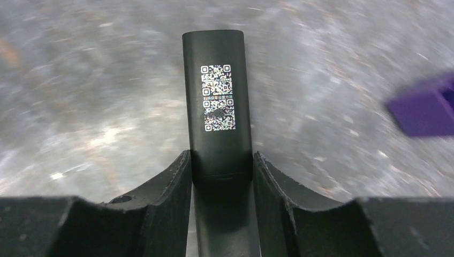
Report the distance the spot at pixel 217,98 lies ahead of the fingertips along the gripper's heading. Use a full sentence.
The gripper's remaining advance to be level with the spot at pixel 217,98 is 23 millimeters.
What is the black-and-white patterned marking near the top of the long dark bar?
It is a group of QR-like square codes.
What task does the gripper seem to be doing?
It seems to be gripping a long dark bar, perhaps to pick it up or move it.
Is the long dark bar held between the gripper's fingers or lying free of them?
It is held between the gripper's fingers.
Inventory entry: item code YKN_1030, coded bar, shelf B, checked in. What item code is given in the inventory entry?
The item code is YKN_1030.
